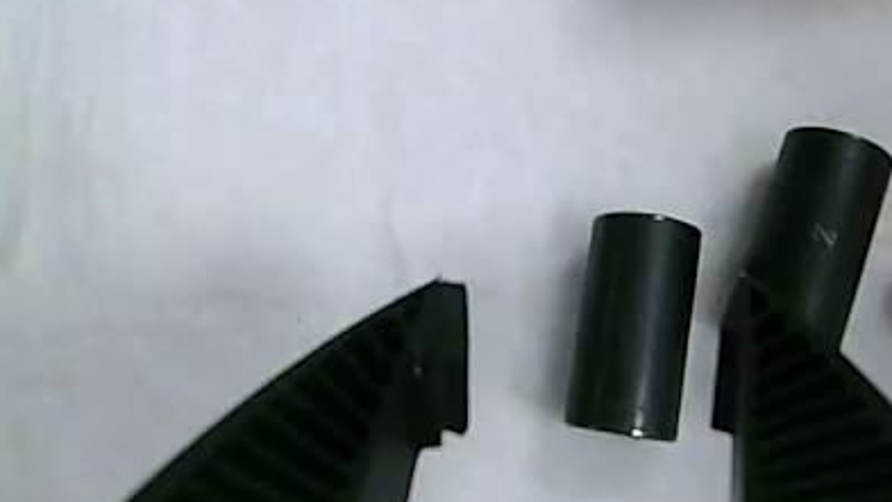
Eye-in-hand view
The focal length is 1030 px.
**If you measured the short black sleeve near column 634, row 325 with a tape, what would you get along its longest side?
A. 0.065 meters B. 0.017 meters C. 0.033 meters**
C

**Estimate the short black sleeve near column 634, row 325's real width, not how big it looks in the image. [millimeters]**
17 millimeters.

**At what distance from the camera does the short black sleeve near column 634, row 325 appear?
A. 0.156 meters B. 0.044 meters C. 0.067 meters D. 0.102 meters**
A

